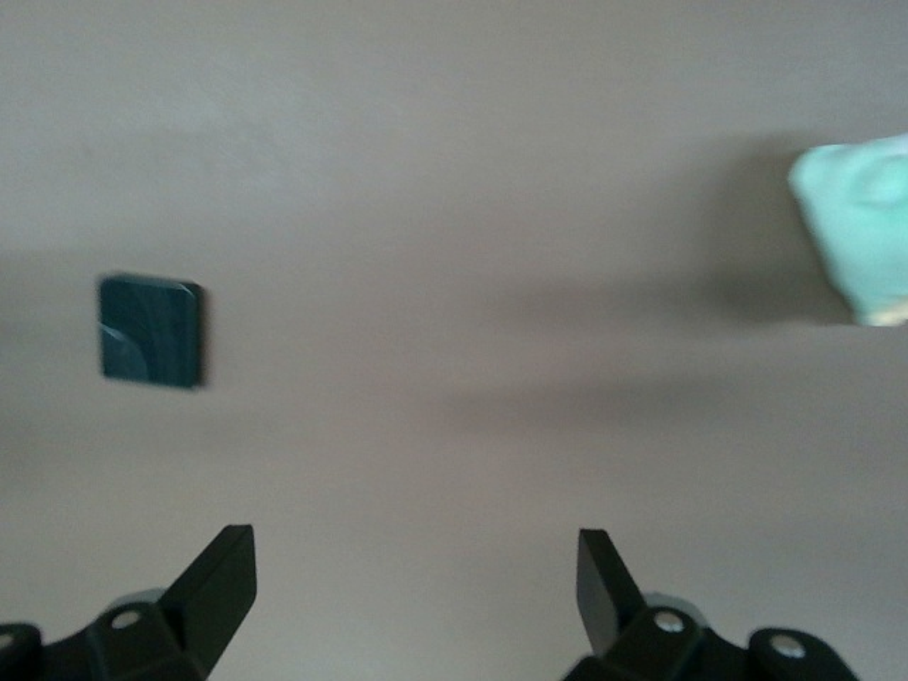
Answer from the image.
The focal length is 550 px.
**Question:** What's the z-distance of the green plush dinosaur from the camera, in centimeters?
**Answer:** approx. 33.1 centimetres

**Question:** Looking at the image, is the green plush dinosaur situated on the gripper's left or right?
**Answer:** right

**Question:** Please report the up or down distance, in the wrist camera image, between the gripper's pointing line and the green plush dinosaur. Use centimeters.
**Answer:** 13.4 centimetres up

